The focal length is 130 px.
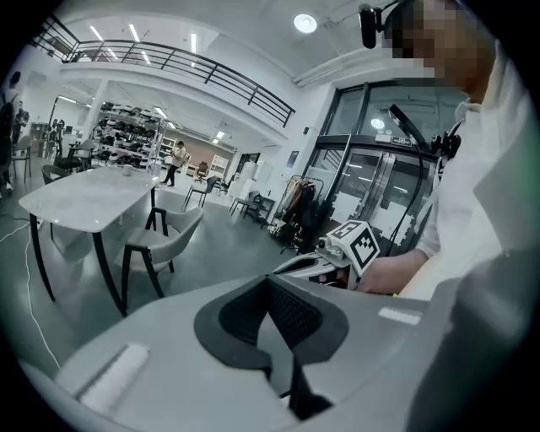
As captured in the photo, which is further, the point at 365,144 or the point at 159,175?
the point at 159,175

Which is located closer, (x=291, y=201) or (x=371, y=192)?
(x=371, y=192)

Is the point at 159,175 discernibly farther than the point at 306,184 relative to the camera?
Yes

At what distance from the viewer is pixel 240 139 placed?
4.584 m

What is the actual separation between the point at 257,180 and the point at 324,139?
2136 millimetres

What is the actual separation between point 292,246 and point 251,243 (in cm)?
91.3

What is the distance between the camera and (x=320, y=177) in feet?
8.880

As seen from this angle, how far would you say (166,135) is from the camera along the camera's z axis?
423.1 cm

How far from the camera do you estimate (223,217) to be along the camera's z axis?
2856 millimetres

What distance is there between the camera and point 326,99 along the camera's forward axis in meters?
2.490

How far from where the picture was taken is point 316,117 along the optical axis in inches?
102.75

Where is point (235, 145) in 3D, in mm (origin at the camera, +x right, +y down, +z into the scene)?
(-1264, -2706, 4673)

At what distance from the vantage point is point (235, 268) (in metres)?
1.492

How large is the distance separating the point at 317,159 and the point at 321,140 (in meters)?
0.469

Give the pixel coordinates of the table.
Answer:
(88, 190)

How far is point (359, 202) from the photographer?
6.208ft

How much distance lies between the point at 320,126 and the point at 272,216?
2.651 metres

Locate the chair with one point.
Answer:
[164, 240]

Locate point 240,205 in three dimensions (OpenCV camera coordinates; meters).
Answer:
(-0.896, -0.248, 4.096)
